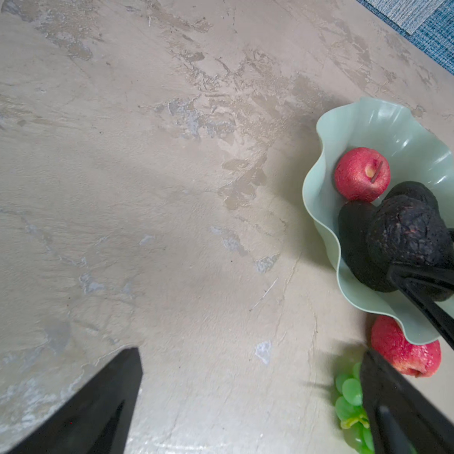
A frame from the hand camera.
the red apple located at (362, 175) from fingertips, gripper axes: right 11.8 cm, then up 1.0 cm, then forward 18.7 cm
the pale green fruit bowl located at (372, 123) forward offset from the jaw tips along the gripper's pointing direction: 23.3 cm
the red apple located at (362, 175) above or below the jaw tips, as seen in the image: above
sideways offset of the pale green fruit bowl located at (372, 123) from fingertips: right 14.0 cm
